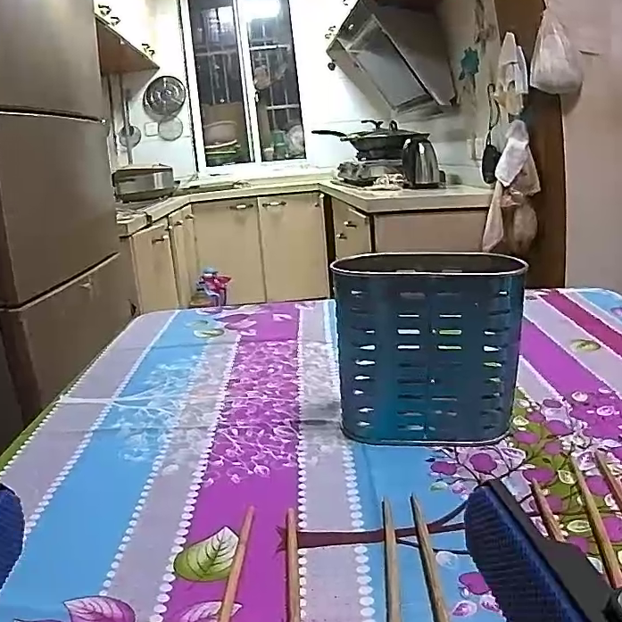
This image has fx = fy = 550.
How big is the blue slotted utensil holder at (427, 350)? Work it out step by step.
True span ≈ 15.8 cm
Edges: (429, 252), (429, 443)
Span in the image = 443 − 252 = 191 px
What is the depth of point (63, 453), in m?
0.47
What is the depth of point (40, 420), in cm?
53.4
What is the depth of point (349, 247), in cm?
231.5
